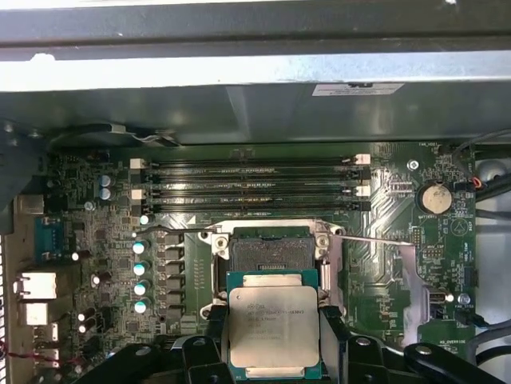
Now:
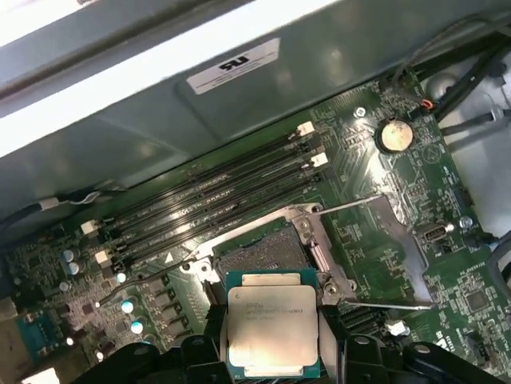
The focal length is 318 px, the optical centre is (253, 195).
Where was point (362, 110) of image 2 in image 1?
[416, 163]
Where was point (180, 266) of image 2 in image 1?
[199, 232]
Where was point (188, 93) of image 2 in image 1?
[308, 91]
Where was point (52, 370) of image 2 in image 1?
[52, 275]
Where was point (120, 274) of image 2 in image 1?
[144, 216]
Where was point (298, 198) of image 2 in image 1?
[327, 216]
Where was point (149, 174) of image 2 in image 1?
[206, 139]
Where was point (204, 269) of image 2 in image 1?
[219, 243]
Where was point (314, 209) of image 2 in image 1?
[337, 231]
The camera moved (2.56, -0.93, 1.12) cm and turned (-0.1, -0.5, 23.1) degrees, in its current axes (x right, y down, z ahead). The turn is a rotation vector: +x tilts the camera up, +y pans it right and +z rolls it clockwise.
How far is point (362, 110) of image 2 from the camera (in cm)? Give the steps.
In image 1: (416, 163)
Lens distortion: small
Corrected for the turn = (416, 163) rotated by (0.1, 0.5, -23.1) degrees = (394, 100)
Parallax in x = 394 - 362 = 32 px
Pixels from centre = 394 - 253 = 141 px
Depth = (focal length × move right - pixels from centre × move ahead) / parallax = (318 × 2.56 - 141 × 1.12) / 32 = (814.08 - 157.92) / 32 = 656.16 / 32 = 20.5 cm
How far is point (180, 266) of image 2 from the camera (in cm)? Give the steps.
In image 1: (199, 232)
Lens distortion: small
Corrected for the turn = (199, 232) rotated by (0.1, 0.5, -23.1) degrees = (220, 249)
Parallax in x = 220 - 180 = 40 px
Pixels from centre = 220 - 253 = -33 px
Depth = (focal length × move right - pixels from centre × move ahead) / parallax = (318 × 2.56 - (-33) × 1.12) / 40 = (814.08 - (-36.96)) / 40 = 851.04 / 40 = 21.3 cm
